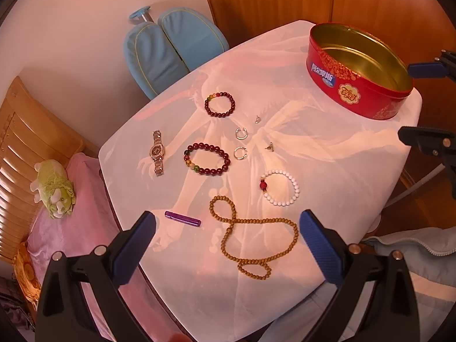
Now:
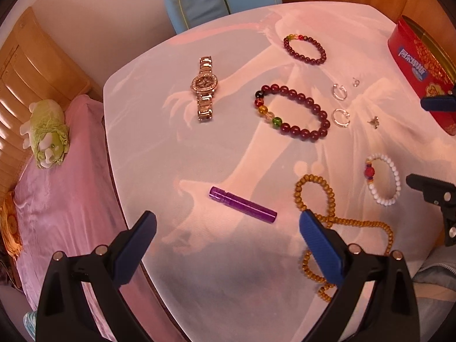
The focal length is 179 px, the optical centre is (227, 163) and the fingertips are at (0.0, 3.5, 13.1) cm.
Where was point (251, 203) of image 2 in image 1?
[187, 217]
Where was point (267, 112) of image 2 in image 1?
[190, 163]
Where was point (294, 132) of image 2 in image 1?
[206, 172]
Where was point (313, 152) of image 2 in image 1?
[220, 181]
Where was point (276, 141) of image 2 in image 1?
[198, 179]
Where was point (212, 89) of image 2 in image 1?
[161, 154]
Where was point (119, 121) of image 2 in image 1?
[113, 180]
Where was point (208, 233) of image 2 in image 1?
[168, 237]
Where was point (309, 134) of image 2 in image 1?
[216, 171]
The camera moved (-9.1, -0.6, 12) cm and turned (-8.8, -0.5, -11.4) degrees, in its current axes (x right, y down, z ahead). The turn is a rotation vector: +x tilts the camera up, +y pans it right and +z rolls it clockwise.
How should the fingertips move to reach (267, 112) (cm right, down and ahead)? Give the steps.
Same point in image 1: (190, 163)
Lens distortion: small
Without the rotation = (190, 163) rotated by (8.8, 0.5, 11.4) degrees = (195, 128)
Disparity in x = 195 - 267 = -72 px
Pixels from centre = 195 - 227 = -32 px
Depth = (focal length * move right - pixels from centre * move ahead) / disparity = (179 * (-9.1) - (-32) * 12) / (-72) = (-1628.9 - (-384)) / (-72) = -1244.9 / (-72) = 17.3 cm
Right of the camera ≈ 4.0 cm
Down from the camera ≈ -5.2 cm
Offset = (right, down, depth) - fingertips = (4.0, -5.2, 17.3) - (0.0, 3.5, 13.1) = (4.0, -8.7, 4.2) cm
If I closed now, would that point be between the fingertips? no
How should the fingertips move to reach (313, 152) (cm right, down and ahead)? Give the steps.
Same point in image 1: (220, 181)
Lens distortion: too large to triangulate
Depth ≈ 15.5 cm
Right of the camera ≈ 8.1 cm
Down from the camera ≈ -1.1 cm
Offset = (right, down, depth) - fingertips = (8.1, -1.1, 15.5) - (0.0, 3.5, 13.1) = (8.1, -4.6, 2.4) cm
If I closed now, would that point be between the fingertips? no
